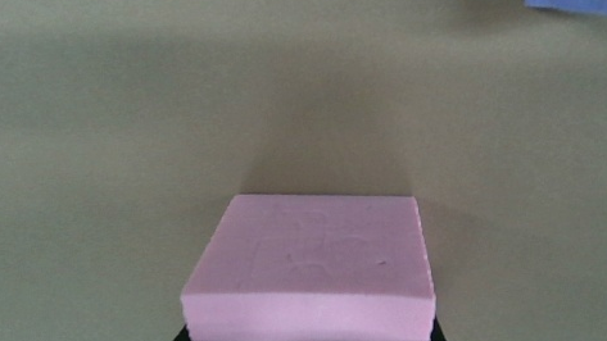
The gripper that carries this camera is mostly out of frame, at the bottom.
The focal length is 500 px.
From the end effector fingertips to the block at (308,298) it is 5.6 centimetres.
